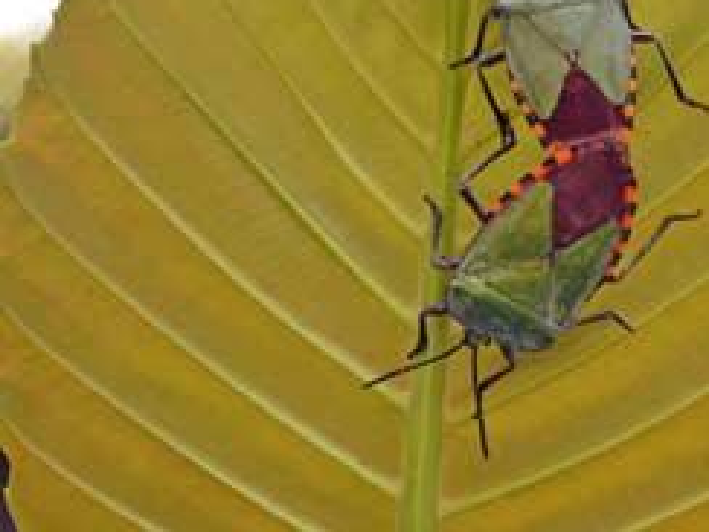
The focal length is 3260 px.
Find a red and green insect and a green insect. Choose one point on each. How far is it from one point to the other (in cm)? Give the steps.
Red and green insect: pixel (562, 45), depth ≈ 41.7 cm
Green insect: pixel (521, 286), depth ≈ 42.6 cm
Difference across the image ≈ 3.1 cm
Depth difference = 42.6 − 41.7 = 0.9 cm
Straight-line distance = √(difference across the image² + depth difference²) = √(3.1² + 0.9²) = 3.2 cm
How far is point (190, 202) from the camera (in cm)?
41.6
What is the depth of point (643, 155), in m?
0.42
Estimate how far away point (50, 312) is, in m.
0.42
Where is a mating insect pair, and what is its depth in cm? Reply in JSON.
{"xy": [573, 172], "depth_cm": 41.9}
